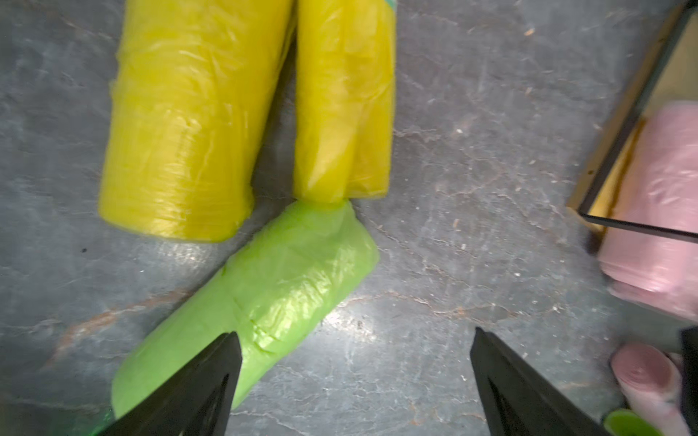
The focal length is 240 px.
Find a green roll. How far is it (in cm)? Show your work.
Position in the image: (284, 280)
Endpoints: (207, 282), (280, 358)
Size in pixels = sqrt((280 - 207)**2 + (358 - 282)**2) = 105 px
Actual size ~ 5.2 cm
Distance = focal length * actual size / size in pixels = 240 * 5.2 / 105 = 11.9 cm
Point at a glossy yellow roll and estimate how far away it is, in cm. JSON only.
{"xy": [202, 52], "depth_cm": 9.2}
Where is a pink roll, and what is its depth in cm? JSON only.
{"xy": [631, 359], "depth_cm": 28.5}
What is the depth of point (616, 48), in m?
0.216
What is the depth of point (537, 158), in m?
0.211
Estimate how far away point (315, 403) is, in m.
0.186
